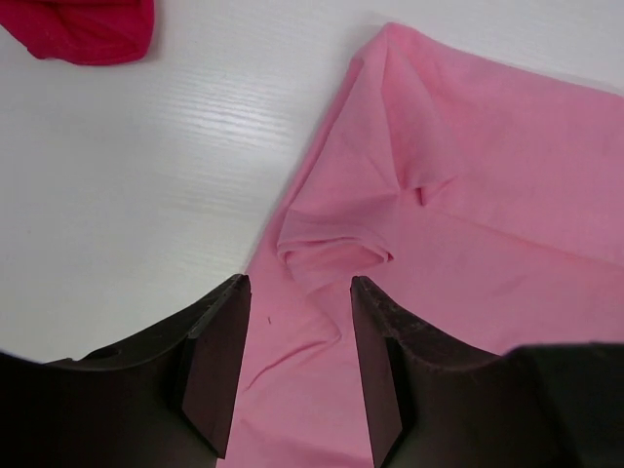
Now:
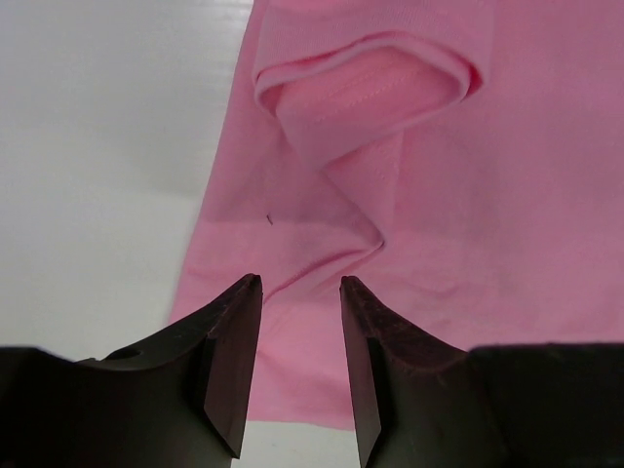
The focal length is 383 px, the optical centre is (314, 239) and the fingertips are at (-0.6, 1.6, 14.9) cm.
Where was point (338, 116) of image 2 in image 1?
[321, 266]
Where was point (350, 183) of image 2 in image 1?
[324, 301]
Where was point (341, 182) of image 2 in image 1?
[319, 301]
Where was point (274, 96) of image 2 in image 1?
[286, 252]
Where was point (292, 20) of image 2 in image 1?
[302, 220]
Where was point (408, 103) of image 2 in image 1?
[357, 262]
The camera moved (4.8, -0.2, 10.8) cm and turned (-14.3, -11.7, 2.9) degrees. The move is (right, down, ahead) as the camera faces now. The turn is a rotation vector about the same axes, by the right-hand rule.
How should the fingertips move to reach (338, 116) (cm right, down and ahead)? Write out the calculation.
Match in image 1: (321, 266)
Lens distortion: small
Corrected for the turn = (321, 266) rotated by (14.3, 11.7, -2.9) degrees = (401, 166)
Disparity in x = 401 - 338 = 63 px
Pixels from centre = 401 - 314 = 87 px
Depth = (focal length * move right - pixels from centre * move ahead) / disparity = (383 * 4.8 - 87 * 10.8) / 63 = (1838.4 - 939.6) / 63 = 898.8 / 63 = 14.3 cm
Right of the camera = (x - centre x) * depth / focal length = (338 - 314) * 14.3 / 383 = 0.9 cm
Down from the camera = (y - centre y) * depth / focal length = (116 - 239) * 14.3 / 383 = -4.6 cm
From the fingertips = (right, down, depth) - fingertips = (0.9, -4.6, 14.3) - (-0.6, 1.6, 14.9) = (1.5, -6.2, -0.6) cm
Is that point where the fingertips would close? no
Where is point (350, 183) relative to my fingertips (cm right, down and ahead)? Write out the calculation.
Match in image 1: (324, 301)
Lens distortion: small
Corrected for the turn = (324, 301) rotated by (14.3, 11.7, -2.9) degrees = (404, 202)
Disparity in x = 404 - 350 = 54 px
Pixels from centre = 404 - 314 = 90 px
Depth = (focal length * move right - pixels from centre * move ahead) / disparity = (383 * 4.8 - 90 * 10.8) / 54 = (1838.4 - 972) / 54 = 866.4 / 54 = 16.0 cm
Right of the camera = (x - centre x) * depth / focal length = (350 - 314) * 16.0 / 383 = 1.5 cm
Down from the camera = (y - centre y) * depth / focal length = (183 - 239) * 16.0 / 383 = -2.3 cm
From the fingertips = (right, down, depth) - fingertips = (1.5, -2.3, 16.0) - (-0.6, 1.6, 14.9) = (2.1, -3.9, 1.1) cm
Is that point where the fingertips would close? no
